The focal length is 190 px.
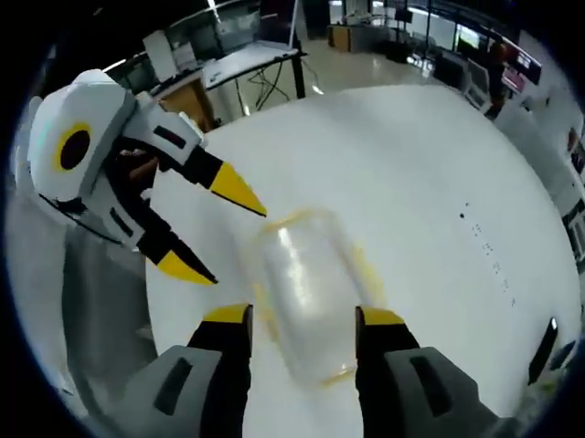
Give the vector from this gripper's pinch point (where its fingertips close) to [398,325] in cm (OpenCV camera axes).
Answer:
(3.6, -0.5, -5.2)

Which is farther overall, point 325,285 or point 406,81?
point 406,81

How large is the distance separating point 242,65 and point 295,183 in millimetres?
409

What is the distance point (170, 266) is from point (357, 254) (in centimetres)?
22.5

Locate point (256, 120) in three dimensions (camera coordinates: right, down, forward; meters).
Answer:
(-0.117, -0.269, 0.456)

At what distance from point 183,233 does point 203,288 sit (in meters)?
0.119

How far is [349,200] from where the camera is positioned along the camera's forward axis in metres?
0.301

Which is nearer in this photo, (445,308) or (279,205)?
(445,308)

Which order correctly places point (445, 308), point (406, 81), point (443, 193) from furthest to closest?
point (406, 81)
point (443, 193)
point (445, 308)

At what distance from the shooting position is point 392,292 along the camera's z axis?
225mm

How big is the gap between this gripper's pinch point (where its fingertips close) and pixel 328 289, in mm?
119

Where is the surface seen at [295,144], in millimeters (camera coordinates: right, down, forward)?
(-10, -162, 383)

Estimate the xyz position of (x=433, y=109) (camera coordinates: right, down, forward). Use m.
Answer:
(0.430, -0.366, 0.436)

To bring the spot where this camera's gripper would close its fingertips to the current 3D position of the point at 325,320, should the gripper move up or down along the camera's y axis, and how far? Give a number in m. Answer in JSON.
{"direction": "down", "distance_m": 0.069}

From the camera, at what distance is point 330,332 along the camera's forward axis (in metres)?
0.212

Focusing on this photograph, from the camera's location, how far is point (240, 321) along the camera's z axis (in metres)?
0.084

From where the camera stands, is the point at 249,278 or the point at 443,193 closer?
the point at 249,278

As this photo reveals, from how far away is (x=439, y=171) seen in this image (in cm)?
31.1

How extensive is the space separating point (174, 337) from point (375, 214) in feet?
1.238

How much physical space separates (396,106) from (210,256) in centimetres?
59.5

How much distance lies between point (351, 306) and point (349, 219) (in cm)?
12.7

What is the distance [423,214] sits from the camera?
272 mm

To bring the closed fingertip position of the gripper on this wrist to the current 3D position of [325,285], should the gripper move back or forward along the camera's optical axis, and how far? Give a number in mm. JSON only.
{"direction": "forward", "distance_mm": 115}

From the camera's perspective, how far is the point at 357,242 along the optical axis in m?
0.266

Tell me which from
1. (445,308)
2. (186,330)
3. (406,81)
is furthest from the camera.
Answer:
(406,81)

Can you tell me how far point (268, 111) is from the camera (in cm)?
47.3

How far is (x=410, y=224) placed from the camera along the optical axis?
267 millimetres
